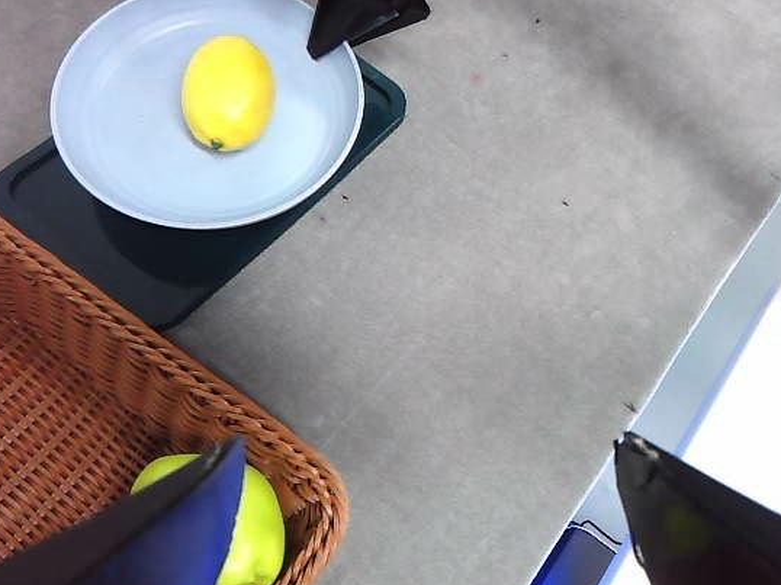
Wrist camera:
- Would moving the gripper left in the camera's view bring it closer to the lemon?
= yes
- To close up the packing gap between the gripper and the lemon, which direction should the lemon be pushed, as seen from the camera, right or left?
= right
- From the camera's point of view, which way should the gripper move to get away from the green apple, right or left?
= right
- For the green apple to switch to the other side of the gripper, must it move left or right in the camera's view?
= right
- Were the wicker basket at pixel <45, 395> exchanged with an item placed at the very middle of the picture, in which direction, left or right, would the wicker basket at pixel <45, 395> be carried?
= right
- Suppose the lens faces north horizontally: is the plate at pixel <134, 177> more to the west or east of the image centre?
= west
